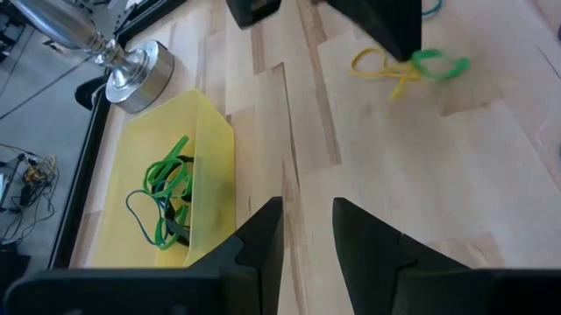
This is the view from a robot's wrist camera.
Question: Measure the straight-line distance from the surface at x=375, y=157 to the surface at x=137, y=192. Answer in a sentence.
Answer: They're about 0.265 metres apart.

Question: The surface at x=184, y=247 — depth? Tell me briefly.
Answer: Maybe 0.301 metres.

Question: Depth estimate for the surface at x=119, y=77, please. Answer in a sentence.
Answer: Its depth is about 0.456 metres.

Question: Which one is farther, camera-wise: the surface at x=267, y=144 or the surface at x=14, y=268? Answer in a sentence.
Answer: The surface at x=14, y=268 is further.

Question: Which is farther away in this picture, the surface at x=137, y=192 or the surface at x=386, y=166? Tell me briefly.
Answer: The surface at x=137, y=192.

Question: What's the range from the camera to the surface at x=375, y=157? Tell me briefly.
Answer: Estimated at 0.242 metres.

